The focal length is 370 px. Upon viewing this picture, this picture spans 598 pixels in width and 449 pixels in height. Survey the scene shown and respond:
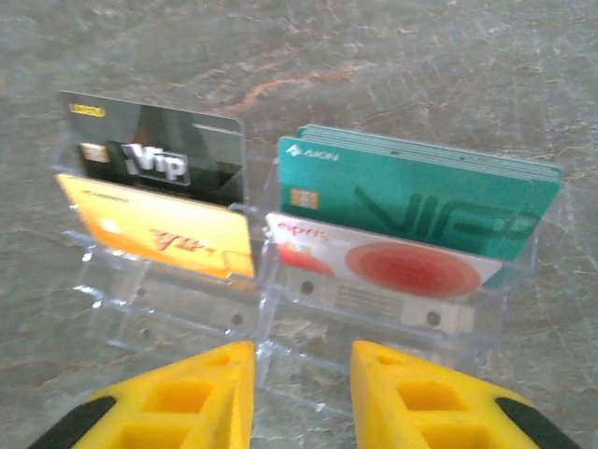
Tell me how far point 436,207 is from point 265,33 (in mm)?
229

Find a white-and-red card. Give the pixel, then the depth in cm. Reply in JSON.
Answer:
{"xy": [392, 267], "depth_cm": 15.0}

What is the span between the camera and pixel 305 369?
0.697ft

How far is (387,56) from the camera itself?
268mm

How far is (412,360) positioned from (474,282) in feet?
0.25

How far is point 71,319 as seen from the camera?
24.0cm

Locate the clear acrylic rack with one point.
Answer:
(177, 313)

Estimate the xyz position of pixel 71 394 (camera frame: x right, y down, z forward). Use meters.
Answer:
(-0.144, 0.108, 0.226)

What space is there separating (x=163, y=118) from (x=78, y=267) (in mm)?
160

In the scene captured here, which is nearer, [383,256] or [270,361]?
[383,256]

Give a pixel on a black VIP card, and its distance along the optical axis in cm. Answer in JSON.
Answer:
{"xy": [154, 154], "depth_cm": 15.8}

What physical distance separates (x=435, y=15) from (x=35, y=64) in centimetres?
33.3

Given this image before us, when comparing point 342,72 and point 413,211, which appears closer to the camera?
point 413,211

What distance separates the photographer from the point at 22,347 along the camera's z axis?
238mm

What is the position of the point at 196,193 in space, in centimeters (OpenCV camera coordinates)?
(-4.8, -1.3, 16.4)

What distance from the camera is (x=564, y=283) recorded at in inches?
8.20

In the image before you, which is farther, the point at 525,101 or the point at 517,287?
the point at 525,101

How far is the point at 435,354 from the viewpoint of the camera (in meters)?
0.21

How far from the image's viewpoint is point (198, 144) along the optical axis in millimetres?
149

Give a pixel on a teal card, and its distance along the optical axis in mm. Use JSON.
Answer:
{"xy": [448, 210], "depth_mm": 129}

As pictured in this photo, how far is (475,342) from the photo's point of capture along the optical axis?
0.674 ft

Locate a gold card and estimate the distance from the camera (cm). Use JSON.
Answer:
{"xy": [159, 234], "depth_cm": 17.0}
